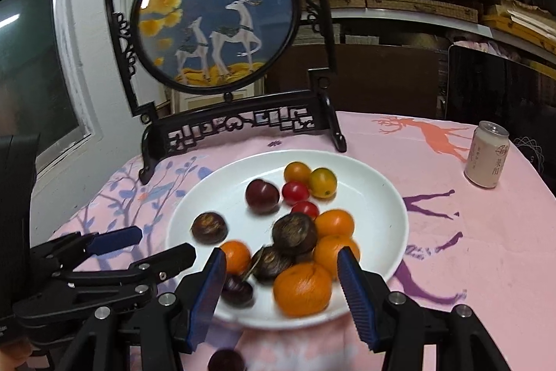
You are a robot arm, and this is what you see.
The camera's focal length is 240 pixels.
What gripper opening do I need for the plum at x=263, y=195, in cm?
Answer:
about 4.1 centimeters
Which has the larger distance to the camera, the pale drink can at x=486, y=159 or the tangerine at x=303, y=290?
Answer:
the pale drink can
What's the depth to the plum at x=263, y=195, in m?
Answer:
about 0.271 meters
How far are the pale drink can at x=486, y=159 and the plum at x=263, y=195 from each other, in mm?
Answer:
about 319 millimeters
